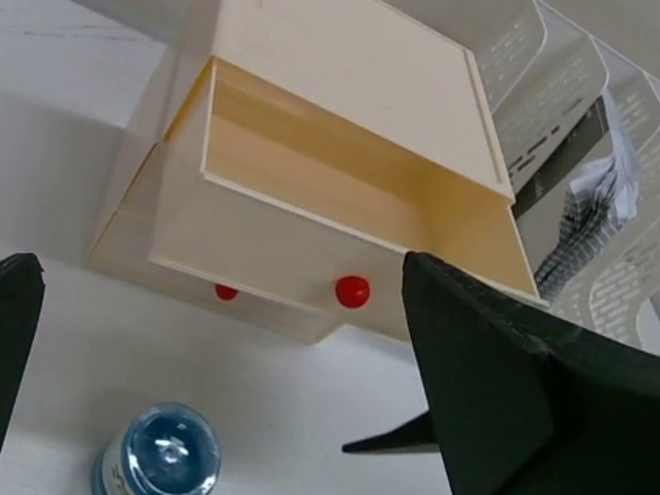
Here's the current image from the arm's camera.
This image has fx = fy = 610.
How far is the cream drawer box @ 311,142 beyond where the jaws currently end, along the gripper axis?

roughly 19.4 cm

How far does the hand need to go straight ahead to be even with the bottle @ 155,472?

roughly 2.0 cm

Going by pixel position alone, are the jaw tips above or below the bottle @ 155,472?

above

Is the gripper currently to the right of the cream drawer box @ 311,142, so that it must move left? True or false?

false

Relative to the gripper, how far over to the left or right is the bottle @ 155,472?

left by 4.6 cm

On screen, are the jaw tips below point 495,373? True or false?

false

